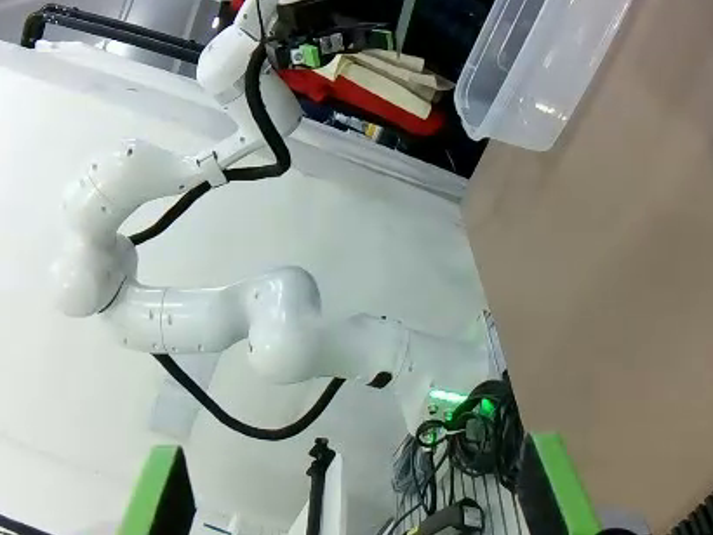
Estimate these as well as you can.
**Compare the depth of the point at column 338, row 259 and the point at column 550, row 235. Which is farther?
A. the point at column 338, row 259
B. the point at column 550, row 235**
A

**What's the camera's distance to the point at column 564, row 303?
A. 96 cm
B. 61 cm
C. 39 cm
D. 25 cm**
B

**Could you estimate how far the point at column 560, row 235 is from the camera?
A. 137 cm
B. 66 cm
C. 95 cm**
B

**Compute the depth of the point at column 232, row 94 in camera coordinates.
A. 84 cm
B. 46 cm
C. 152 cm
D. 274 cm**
A

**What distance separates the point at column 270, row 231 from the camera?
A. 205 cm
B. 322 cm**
A

